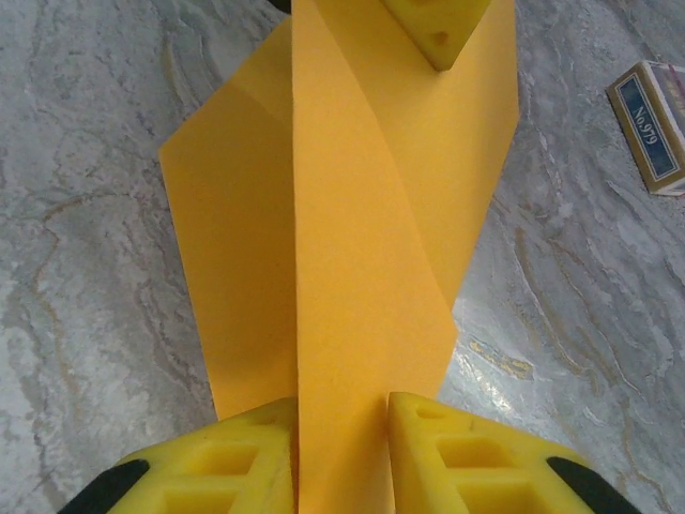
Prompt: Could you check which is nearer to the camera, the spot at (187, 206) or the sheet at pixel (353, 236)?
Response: The sheet at pixel (353, 236), by the look of it.

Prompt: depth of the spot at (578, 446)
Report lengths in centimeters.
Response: 12.8 centimeters, roughly.

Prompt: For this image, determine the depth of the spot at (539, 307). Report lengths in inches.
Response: Depth: 5.6 inches.

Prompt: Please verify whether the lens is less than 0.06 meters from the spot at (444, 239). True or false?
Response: false

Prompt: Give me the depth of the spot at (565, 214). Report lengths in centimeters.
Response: It's about 16.2 centimeters away.

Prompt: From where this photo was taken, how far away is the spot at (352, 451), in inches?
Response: The depth is 3.1 inches.

